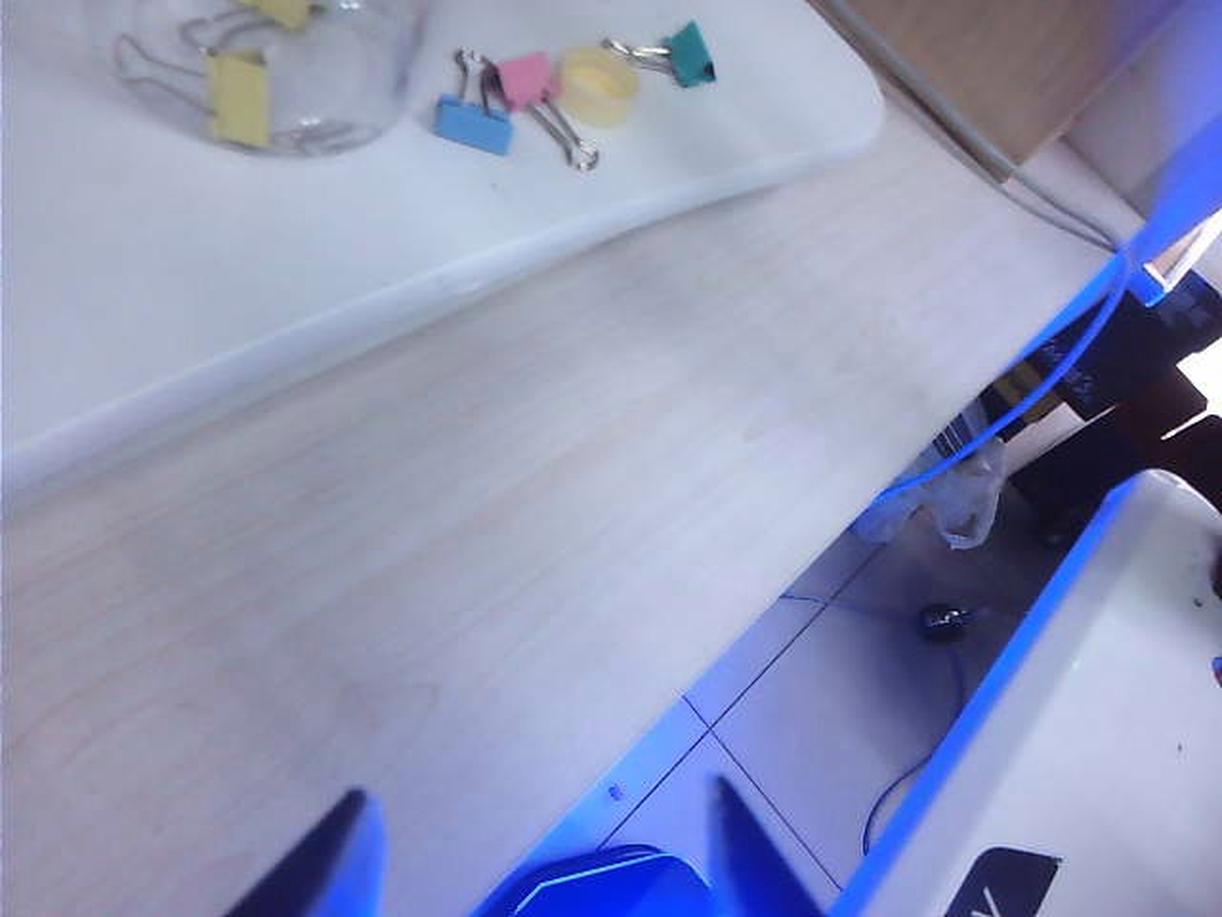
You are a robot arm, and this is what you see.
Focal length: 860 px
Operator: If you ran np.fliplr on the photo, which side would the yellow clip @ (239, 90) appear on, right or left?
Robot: Right
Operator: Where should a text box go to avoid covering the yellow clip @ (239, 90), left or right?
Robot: Right
